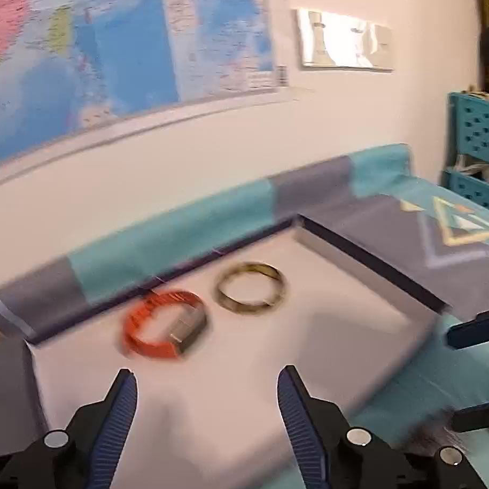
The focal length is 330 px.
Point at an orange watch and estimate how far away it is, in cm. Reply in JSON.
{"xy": [192, 321], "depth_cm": 24.3}
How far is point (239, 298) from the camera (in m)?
0.290
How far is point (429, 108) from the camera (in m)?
0.531
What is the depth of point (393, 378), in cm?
20.3
